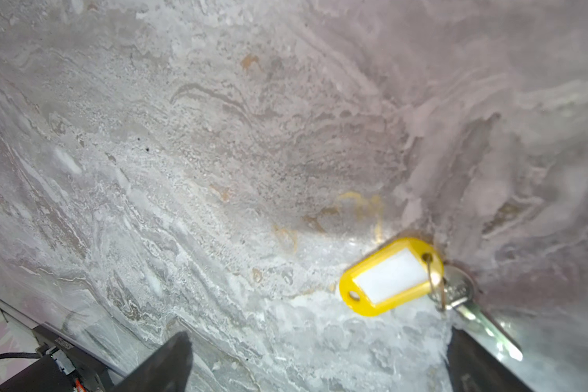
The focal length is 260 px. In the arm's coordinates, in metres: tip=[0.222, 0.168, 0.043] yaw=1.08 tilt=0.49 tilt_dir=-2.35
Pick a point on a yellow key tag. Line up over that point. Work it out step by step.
Yellow key tag: pixel (389, 278)
Where the gripper would land: (347, 290)
Error right in the picture ~ 0.018 m
Error up in the picture ~ 0.012 m
Picture right, in the arm's axes = (cos(yaw), sin(yaw)) = (cos(1.08), sin(1.08)) = (0.471, 0.882)
Picture up, in the arm's axes = (-sin(yaw), cos(yaw)) = (-0.882, 0.471)
Move = error right * picture right + error up * picture up = 0.018 * (0.471, 0.882) + 0.012 * (-0.882, 0.471) = (-0.002, 0.022) m
New position = tip + move = (0.222, 0.168) + (-0.002, 0.022) = (0.220, 0.190) m
Length of the move = sqrt((-0.002)**2 + 0.022**2) = 0.022 m
Already lined up (within 0.02 m)? 0.022 >= 0.02, so no
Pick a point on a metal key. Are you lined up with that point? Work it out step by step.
Metal key: pixel (481, 320)
Where the gripper would land: (347, 290)
Error right in the picture ~ 0.052 m
Error up in the picture ~ 0.004 m
Picture right, in the arm's axes = (cos(yaw), sin(yaw)) = (cos(1.08), sin(1.08)) = (0.471, 0.882)
Picture up, in the arm's axes = (-sin(yaw), cos(yaw)) = (-0.882, 0.471)
Move = error right * picture right + error up * picture up = 0.052 * (0.471, 0.882) + 0.004 * (-0.882, 0.471) = (0.021, 0.048) m
New position = tip + move = (0.222, 0.168) + (0.021, 0.048) = (0.243, 0.216) m
Length of the move = sqrt(0.021**2 + 0.048**2) = 0.052 m
Lined up (within 0.02 m)? 0.052 >= 0.02, so no
